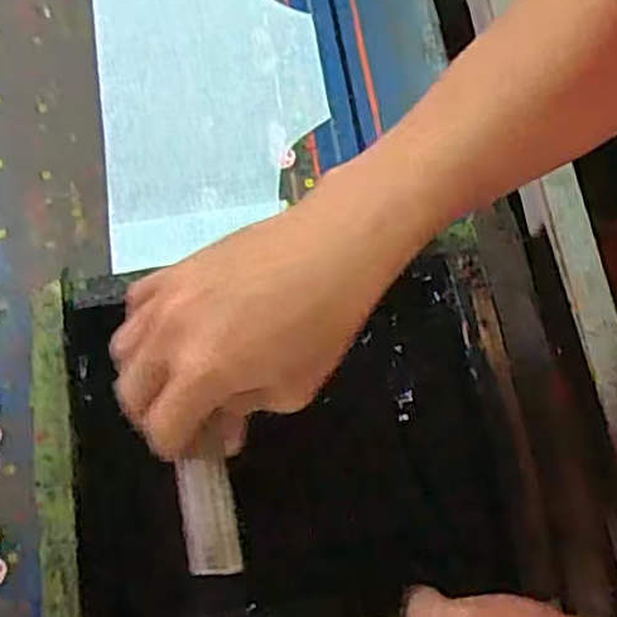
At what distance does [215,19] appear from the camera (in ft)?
1.842

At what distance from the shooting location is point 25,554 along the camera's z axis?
474 millimetres

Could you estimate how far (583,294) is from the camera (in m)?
0.517

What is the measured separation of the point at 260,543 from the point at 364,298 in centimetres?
19.3

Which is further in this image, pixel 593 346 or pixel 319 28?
pixel 319 28

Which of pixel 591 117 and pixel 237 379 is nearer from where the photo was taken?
pixel 237 379

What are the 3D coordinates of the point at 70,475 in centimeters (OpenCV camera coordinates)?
(-12.7, 8.9, 43.9)

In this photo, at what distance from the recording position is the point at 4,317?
1.681 feet

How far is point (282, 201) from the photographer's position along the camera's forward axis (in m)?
0.521

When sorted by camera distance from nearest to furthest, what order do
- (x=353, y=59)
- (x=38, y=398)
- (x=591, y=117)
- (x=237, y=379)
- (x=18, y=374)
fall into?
1. (x=237, y=379)
2. (x=591, y=117)
3. (x=38, y=398)
4. (x=18, y=374)
5. (x=353, y=59)

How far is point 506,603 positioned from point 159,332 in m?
0.204

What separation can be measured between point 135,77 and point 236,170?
0.100 metres

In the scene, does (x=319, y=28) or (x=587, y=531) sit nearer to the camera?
(x=587, y=531)

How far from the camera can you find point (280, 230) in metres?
0.349

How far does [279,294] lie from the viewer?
1.098ft

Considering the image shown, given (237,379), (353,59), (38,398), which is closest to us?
(237,379)

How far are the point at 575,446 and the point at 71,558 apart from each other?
288 mm

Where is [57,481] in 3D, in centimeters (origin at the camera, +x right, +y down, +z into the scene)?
(-13.3, 9.1, 43.6)

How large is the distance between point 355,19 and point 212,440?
0.344 metres

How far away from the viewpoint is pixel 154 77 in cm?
55.0

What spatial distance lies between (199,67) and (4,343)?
8.82 inches

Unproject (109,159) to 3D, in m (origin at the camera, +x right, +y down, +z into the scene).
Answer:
(-0.132, -0.099, 0.536)

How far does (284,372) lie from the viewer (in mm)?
341
